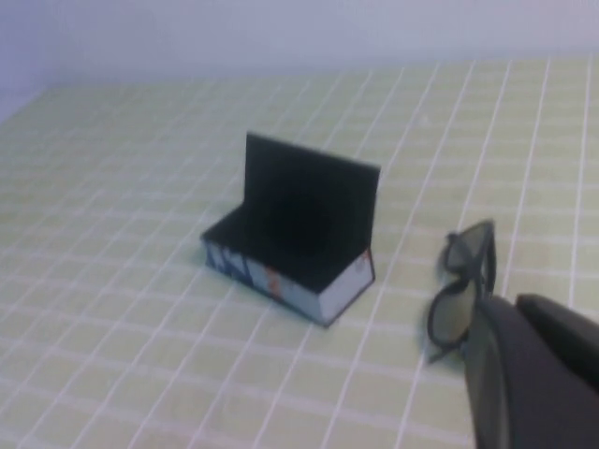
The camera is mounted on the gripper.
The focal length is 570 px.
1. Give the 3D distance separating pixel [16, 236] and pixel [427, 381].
About 0.569 meters.
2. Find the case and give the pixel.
[295, 229]
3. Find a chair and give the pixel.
Chair not visible.
